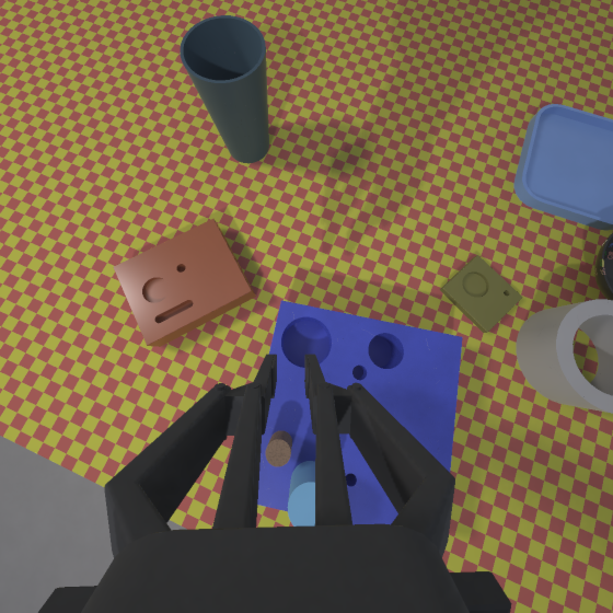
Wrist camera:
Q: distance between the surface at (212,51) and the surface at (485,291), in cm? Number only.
38.5
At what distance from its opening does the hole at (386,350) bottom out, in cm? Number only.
3.6
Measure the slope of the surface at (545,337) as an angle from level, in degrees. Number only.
90
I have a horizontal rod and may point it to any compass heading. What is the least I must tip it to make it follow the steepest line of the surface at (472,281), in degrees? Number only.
0
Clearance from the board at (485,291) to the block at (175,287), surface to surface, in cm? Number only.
21.4
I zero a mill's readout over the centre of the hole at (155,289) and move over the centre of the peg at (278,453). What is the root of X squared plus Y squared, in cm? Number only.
20.0
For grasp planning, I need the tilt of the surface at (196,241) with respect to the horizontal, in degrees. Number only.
0
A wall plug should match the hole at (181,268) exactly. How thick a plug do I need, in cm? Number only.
1.0
